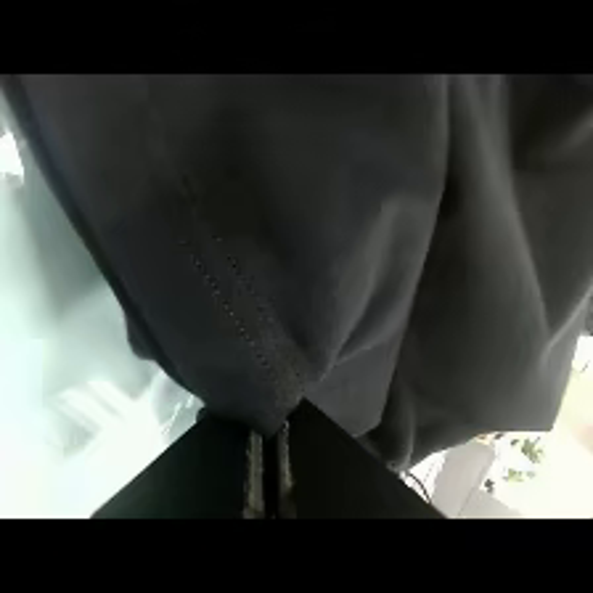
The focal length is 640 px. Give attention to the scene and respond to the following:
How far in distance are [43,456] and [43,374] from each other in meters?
0.026

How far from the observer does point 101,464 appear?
181mm

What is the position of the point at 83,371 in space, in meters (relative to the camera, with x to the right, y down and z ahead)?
(-0.047, 0.016, 0.155)

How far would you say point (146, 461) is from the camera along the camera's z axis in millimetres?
202

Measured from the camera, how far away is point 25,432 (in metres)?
0.147

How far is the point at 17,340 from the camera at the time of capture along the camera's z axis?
0.132 m

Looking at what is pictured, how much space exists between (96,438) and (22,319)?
0.053m

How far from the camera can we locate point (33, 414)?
14.7 cm

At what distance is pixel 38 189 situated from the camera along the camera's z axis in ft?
0.392

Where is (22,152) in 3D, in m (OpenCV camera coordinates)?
(-0.045, -0.028, 0.114)

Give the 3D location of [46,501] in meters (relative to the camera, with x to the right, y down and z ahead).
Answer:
(-0.060, 0.051, 0.166)

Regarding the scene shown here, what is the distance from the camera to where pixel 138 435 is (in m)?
0.190

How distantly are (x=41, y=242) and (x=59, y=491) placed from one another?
7.6 cm

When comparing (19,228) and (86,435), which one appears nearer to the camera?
(19,228)

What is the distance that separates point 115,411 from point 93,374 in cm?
1.9

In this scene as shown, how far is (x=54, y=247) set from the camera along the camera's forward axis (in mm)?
129

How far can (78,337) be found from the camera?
0.148 meters

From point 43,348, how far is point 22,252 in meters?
0.026
